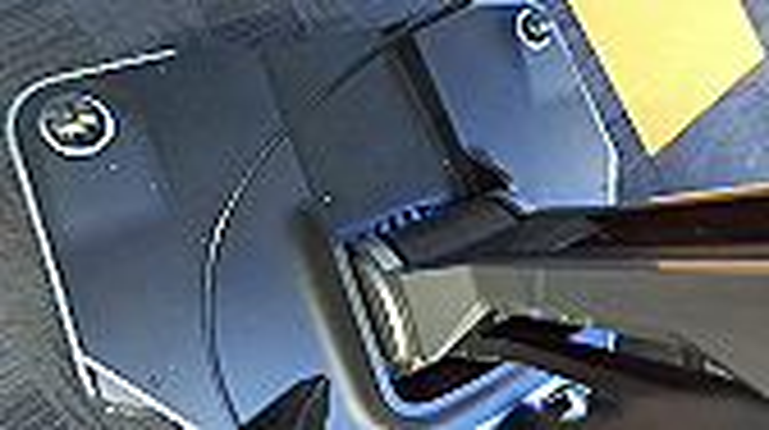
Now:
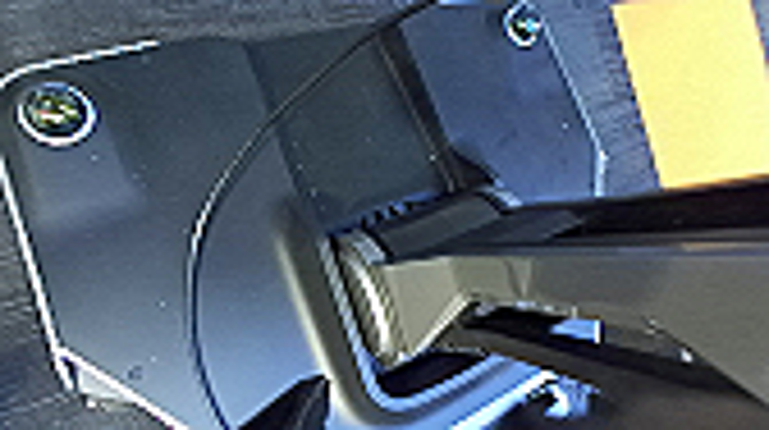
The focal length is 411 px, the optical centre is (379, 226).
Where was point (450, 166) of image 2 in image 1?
[464, 171]
